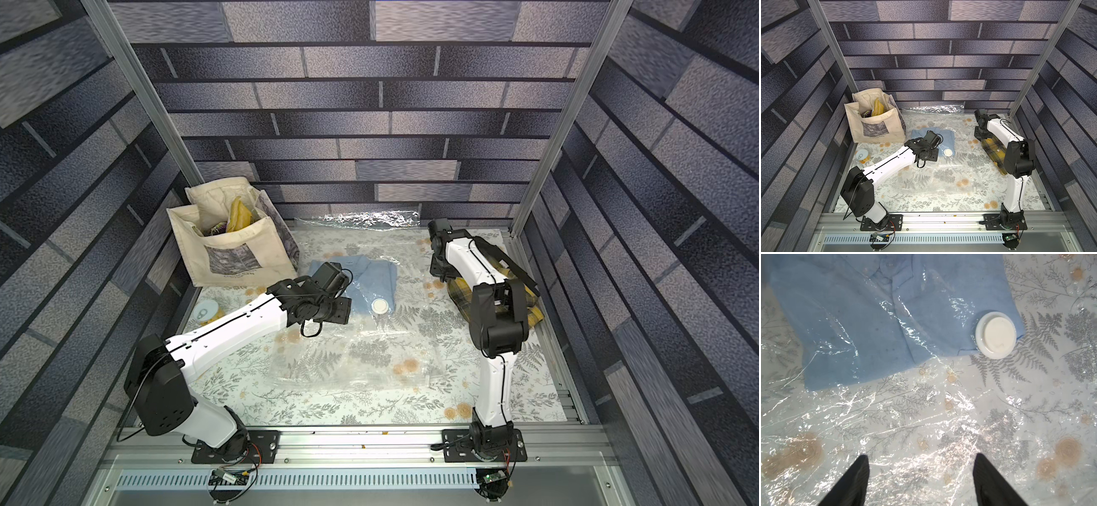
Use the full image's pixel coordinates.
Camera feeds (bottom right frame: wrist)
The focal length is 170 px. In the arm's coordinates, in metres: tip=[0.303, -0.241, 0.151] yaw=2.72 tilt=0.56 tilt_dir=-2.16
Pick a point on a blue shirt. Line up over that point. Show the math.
Blue shirt: pixel (884, 295)
Spot straight below the gripper: (908, 414)
Error right in the picture ≈ -0.033 m
Error up in the picture ≈ 0.153 m
Picture right, in the arm's axes = (cos(yaw), sin(yaw)) = (cos(2.72), sin(2.72)) = (-0.912, 0.409)
Picture up, in the arm's axes = (-sin(yaw), cos(yaw)) = (-0.409, -0.912)
Move = error right × picture right + error up × picture up = -0.033 × (-0.912, 0.409) + 0.153 × (-0.409, -0.912) = (-0.032, -0.153) m
Goal = tip + move = (0.303, -0.241) + (-0.032, -0.153) = (0.271, -0.394) m
Distance to move = √((-0.032)² + (-0.153)²) = 0.156 m
Already lined up (within 0.02 m)? 0.156 ≥ 0.02, so no
